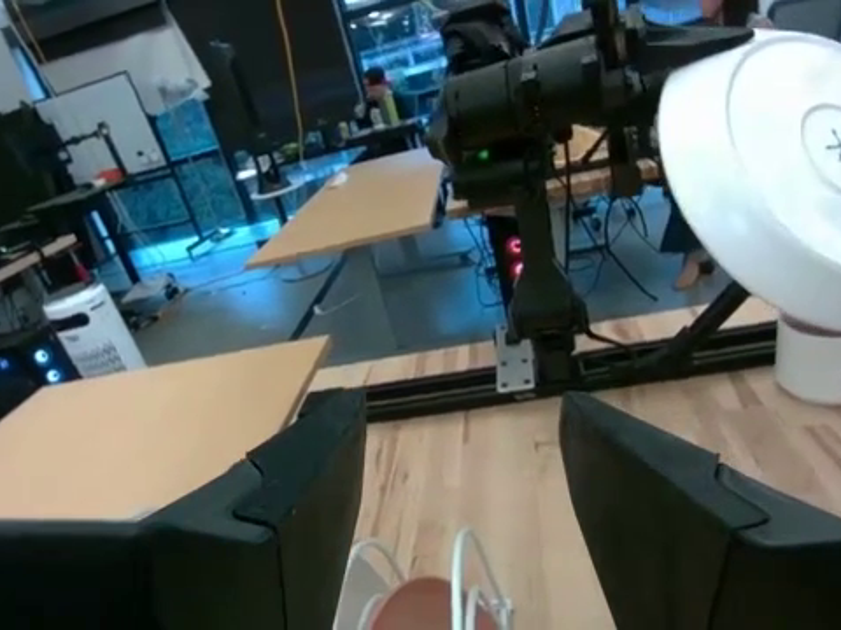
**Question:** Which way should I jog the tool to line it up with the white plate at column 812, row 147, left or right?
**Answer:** right

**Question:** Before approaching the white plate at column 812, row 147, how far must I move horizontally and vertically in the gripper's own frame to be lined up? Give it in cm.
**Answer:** right: 22 centimeters, up: 4 centimeters

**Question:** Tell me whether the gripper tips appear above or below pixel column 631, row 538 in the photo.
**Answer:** above

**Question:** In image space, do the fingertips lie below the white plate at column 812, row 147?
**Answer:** yes

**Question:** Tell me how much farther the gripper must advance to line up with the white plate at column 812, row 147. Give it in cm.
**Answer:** roughly 25 centimeters

